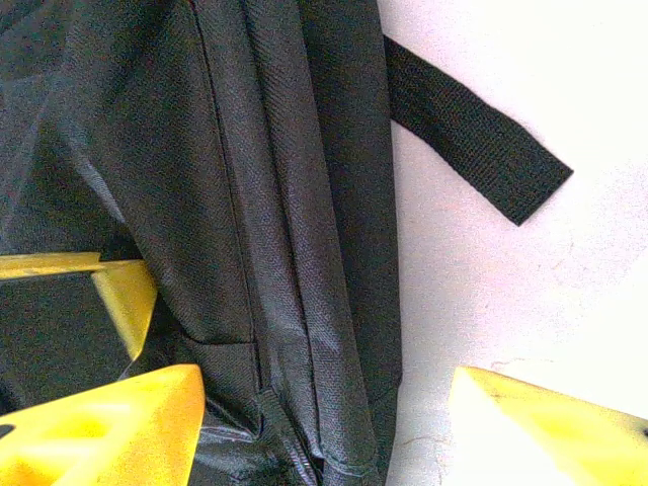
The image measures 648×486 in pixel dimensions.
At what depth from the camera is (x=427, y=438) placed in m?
0.179

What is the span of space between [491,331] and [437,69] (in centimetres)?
10.6

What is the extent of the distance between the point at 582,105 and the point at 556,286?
62mm

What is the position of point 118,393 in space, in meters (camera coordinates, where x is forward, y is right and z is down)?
(0.075, -0.039, 0.029)

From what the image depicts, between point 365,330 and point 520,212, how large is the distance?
0.073 m

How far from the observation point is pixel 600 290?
134 mm

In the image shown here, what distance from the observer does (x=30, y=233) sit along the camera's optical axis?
19.2cm

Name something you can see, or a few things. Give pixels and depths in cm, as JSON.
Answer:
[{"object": "flat black webbing strap", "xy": [476, 152], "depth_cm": 15.1}, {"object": "bare pale table", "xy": [506, 303], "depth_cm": 15.3}]

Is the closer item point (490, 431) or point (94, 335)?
point (490, 431)

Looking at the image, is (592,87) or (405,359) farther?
(405,359)

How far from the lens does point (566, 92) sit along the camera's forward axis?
0.134m

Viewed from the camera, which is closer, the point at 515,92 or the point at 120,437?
the point at 120,437

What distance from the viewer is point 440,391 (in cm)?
17.2

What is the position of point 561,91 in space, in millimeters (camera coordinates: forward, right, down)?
(135, 82, -52)

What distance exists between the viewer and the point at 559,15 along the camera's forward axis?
0.133 meters

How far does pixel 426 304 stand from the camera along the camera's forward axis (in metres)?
0.172

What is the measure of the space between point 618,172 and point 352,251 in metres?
0.091

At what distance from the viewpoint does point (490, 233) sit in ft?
0.504
